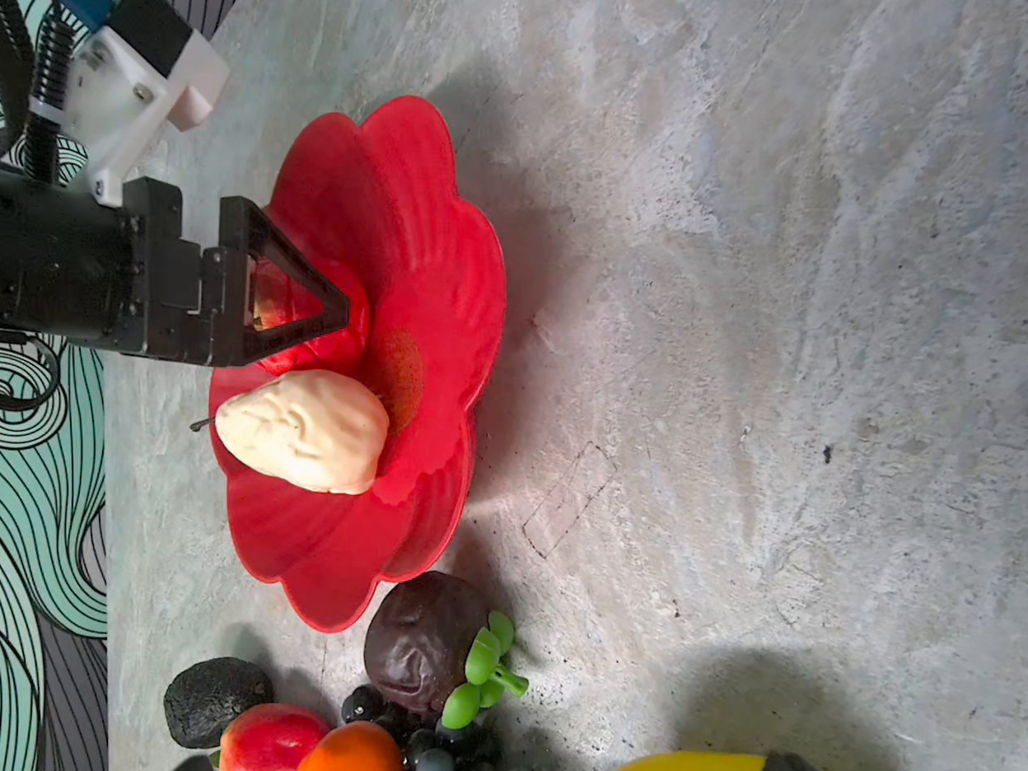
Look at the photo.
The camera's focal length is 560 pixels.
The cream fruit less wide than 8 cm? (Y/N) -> Y
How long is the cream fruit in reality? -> 8.4 cm
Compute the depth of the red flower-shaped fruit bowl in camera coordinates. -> 30.4 cm
